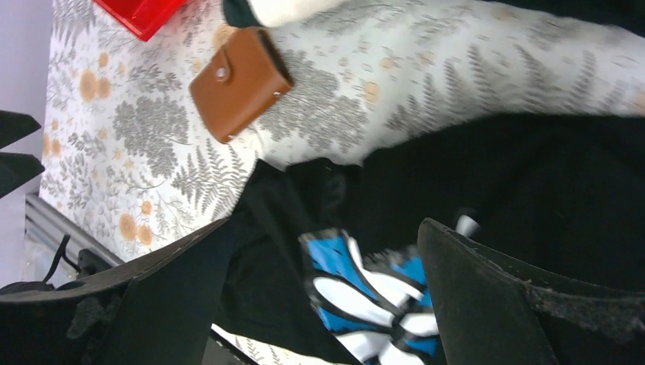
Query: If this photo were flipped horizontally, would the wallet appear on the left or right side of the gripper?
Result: Right
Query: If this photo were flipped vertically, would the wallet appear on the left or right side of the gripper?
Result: Left
